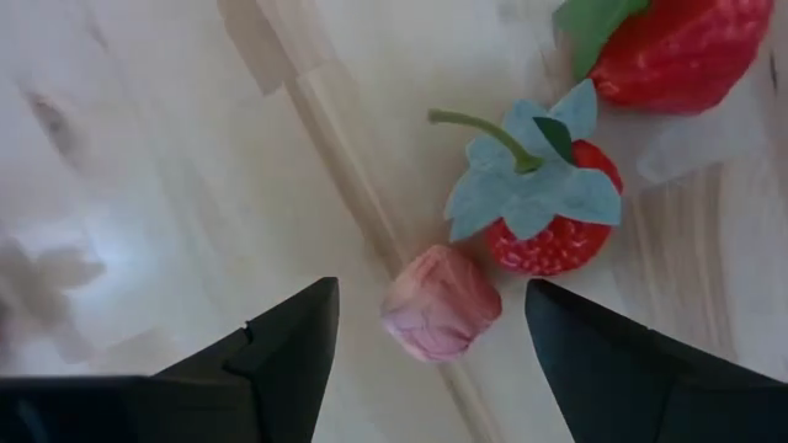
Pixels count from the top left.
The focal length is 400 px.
What's the distance between the gripper's fingertips and the small pink fruit (cm)? A rough figure will do.
Answer:
1 centimetre
What left-right and up-down translation of the end effector aligns it with the green leaf cap, leaving depth alone (cm)? A rough figure will do.
Answer:
right: 2 centimetres; up: 3 centimetres
